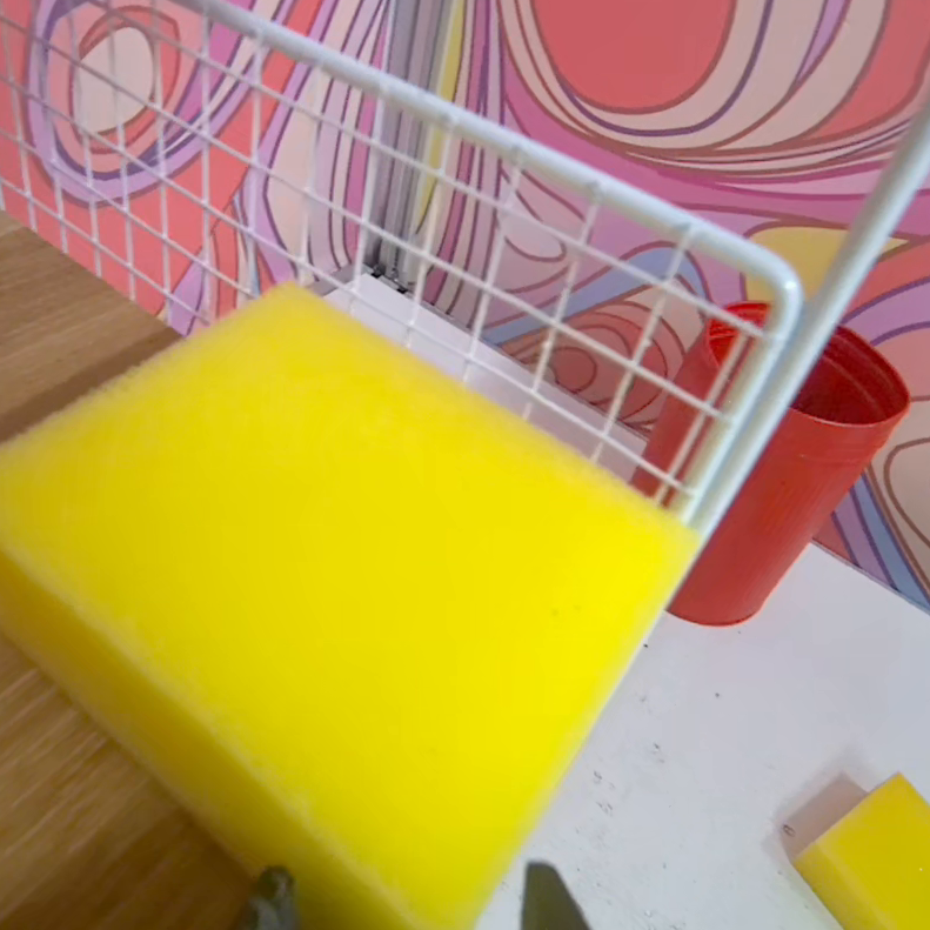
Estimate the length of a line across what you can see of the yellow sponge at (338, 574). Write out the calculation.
Real size ≈ 8.5 cm
Opposite edges: (134, 370), (553, 789)
Size in the image = √((553 − 134)² + (789 − 370)²) = 593 px
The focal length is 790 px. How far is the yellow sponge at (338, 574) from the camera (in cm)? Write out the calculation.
Distance from the camera = focal length × real size ÷ size in the image = 790 × 8.5 ÷ 593 = 11.3 cm
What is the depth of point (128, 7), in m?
0.44
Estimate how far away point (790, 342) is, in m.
0.10
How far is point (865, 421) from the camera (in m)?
0.44
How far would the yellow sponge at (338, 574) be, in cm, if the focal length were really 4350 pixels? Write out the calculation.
Distance from the camera = focal length × real size ÷ size in the image = 4350 × 8.5 ÷ 593 = 62.4 cm
